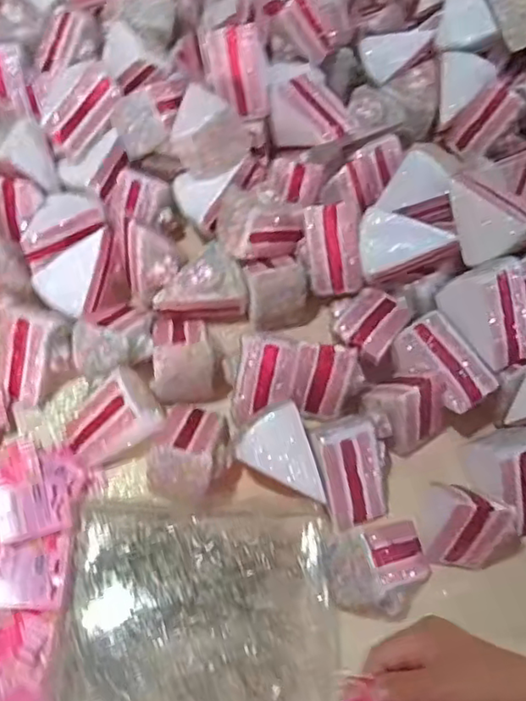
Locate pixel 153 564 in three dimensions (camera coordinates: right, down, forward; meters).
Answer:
(-0.095, 0.185, 0.525)

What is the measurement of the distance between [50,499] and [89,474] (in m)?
0.040

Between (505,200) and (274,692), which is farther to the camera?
(505,200)

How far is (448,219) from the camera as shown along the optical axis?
24.08 inches

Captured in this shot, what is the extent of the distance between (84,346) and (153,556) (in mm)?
198

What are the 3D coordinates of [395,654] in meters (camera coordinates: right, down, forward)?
(0.091, 0.211, 0.428)

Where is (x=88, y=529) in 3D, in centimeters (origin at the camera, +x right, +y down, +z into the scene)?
(-15.2, 15.6, 52.6)

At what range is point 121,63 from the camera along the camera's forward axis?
2.216ft

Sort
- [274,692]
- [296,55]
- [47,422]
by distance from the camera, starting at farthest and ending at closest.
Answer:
[296,55] → [47,422] → [274,692]

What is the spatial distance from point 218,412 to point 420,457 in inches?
7.62

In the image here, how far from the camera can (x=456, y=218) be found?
607mm

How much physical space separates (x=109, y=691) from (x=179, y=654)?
0.200ft

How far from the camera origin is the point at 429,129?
0.744 m

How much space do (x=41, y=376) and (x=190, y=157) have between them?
258 mm

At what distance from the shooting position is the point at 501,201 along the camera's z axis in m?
0.589

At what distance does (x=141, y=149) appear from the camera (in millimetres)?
629

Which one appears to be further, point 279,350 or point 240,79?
point 240,79

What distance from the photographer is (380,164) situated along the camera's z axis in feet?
2.254

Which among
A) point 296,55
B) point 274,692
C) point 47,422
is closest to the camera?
point 274,692

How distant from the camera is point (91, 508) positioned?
1.747 feet

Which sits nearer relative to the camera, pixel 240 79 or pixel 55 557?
pixel 55 557

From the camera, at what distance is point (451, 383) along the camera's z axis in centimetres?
56.3

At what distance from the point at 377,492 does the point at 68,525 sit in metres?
0.274
